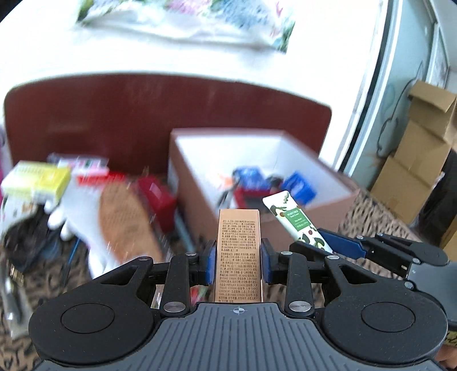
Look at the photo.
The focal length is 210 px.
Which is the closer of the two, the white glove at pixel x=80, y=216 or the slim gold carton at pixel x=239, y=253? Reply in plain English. When the white glove at pixel x=80, y=216 and the slim gold carton at pixel x=239, y=253 are compared by distance to the camera, the closer is the slim gold carton.
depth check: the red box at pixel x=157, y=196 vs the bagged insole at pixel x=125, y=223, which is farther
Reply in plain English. In this photo, of the red box at pixel x=157, y=196 and the bagged insole at pixel x=125, y=223, the more distant one is the red box.
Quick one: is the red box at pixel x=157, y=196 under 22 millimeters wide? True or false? false
